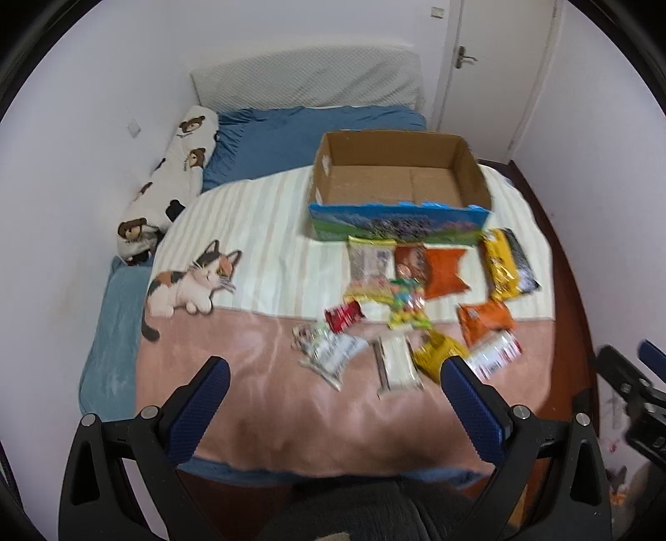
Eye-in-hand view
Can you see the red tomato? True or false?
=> False
Can you tell how far the bed at column 291, row 125 is from the camera?
=> About 133.8 centimeters
